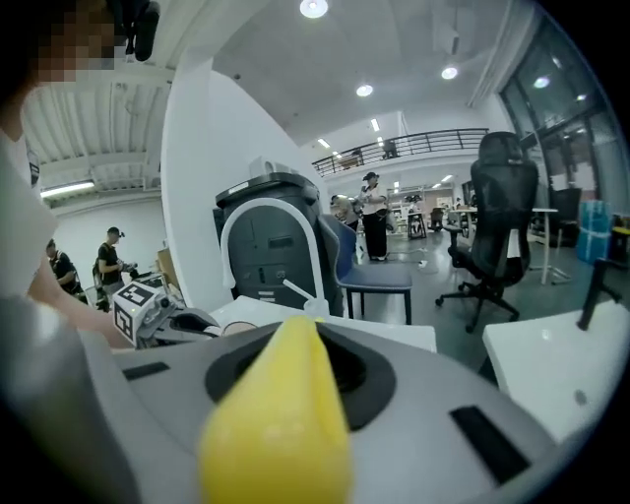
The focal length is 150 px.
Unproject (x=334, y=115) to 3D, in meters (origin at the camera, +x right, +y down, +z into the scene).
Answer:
(0.903, -4.571, 3.940)

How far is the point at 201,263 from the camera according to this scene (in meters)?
0.693

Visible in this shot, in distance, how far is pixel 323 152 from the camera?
5.075 m

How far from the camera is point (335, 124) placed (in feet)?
13.786

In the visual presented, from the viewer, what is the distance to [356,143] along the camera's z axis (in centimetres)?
455.0

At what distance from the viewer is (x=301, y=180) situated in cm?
70.4

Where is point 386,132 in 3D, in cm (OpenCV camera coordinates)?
(274.0, -412.1, 398.1)

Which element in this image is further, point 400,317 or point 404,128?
point 404,128

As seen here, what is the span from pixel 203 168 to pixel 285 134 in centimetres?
292.3

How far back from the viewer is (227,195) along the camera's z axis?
0.668 meters

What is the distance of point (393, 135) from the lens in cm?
394.7

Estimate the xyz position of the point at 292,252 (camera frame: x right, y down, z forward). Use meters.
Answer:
(-0.069, 0.008, 0.696)

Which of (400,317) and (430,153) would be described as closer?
(400,317)

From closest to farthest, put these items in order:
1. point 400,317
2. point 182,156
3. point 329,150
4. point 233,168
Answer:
1. point 182,156
2. point 400,317
3. point 233,168
4. point 329,150

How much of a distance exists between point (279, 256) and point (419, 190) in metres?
5.466

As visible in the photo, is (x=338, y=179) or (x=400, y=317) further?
(x=338, y=179)

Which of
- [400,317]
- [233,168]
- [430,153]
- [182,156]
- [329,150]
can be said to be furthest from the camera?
[329,150]

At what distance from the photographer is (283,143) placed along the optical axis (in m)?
2.613

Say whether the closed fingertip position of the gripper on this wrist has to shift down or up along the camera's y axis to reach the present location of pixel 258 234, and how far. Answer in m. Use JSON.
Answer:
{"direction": "up", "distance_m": 0.134}

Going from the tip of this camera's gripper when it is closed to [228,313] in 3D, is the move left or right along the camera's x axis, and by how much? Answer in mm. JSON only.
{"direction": "left", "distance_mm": 306}

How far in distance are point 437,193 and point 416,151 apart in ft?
5.018

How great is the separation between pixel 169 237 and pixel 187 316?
0.642 metres

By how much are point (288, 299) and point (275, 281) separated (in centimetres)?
12.1

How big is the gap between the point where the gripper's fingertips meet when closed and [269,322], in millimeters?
412

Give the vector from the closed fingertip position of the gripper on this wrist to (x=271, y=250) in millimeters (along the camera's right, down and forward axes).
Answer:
(-171, -55, 610)

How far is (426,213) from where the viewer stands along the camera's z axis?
3.969 metres

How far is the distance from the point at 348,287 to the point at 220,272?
0.723 m
